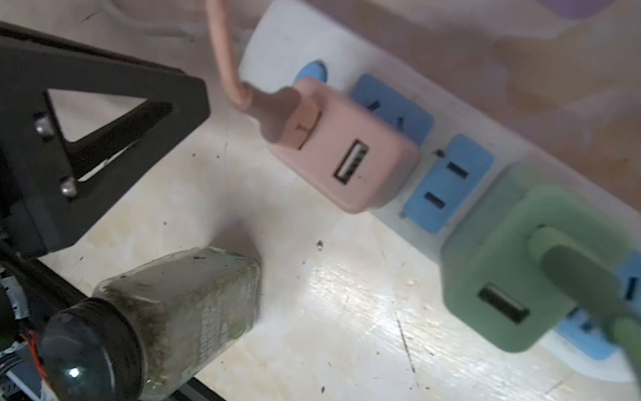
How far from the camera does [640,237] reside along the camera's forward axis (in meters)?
0.139

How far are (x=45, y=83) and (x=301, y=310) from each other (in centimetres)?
15.4

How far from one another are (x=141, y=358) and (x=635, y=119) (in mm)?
197

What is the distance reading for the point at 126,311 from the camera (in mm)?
137

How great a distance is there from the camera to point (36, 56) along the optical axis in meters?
0.111

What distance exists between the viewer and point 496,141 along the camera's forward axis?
0.149 metres

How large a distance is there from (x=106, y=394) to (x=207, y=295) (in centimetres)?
5.7

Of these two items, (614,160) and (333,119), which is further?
(614,160)

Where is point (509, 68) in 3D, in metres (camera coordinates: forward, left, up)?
(0.172, -0.073, 0.048)

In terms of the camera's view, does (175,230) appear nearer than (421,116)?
No

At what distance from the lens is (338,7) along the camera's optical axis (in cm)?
19.2

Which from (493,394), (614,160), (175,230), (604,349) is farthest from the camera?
(175,230)

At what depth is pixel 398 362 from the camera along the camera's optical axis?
0.647 ft

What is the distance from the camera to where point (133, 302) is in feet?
0.467

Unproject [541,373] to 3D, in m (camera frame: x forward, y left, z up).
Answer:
(0.177, -0.093, -0.070)

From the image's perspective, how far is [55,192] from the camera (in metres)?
0.123

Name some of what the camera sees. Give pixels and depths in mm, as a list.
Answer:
- pink plug (349, 159): 120 mm
- green adapter (523, 268): 109 mm
- spice jar (181, 322): 153 mm

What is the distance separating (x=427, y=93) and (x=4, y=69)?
0.461 ft
